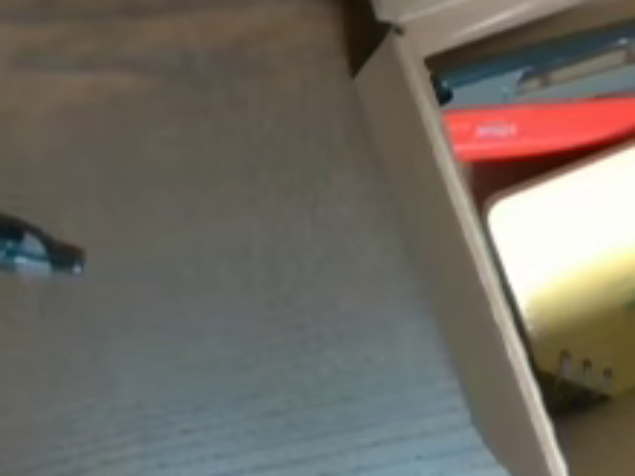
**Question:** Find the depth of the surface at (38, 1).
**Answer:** Approx. 310 mm

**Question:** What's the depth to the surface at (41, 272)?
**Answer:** Approx. 309 mm

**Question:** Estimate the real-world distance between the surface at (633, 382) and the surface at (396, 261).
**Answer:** Approx. 90 mm

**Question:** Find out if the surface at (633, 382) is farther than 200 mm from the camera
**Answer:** Yes

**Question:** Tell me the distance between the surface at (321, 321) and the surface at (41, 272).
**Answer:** Approx. 94 mm

